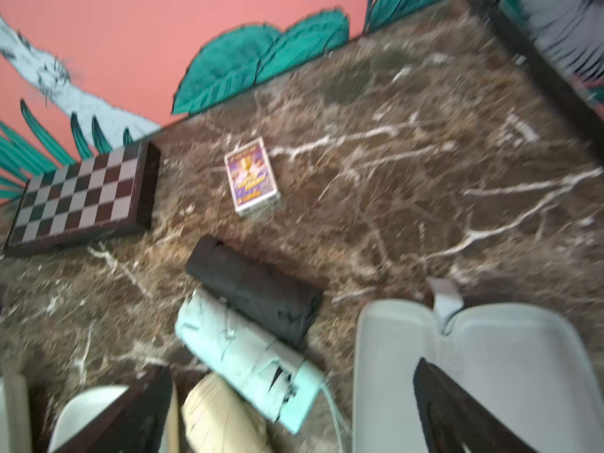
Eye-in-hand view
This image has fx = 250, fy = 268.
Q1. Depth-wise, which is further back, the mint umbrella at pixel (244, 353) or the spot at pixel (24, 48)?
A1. The spot at pixel (24, 48).

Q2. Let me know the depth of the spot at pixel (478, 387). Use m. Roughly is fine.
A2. Approx. 0.21 m.

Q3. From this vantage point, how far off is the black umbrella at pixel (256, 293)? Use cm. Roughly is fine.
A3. Approx. 26 cm.

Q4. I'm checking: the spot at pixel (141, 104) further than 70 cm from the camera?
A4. No.

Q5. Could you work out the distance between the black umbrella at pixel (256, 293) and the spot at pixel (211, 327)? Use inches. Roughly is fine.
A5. Approx. 2 in.

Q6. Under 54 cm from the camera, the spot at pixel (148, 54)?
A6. Yes.

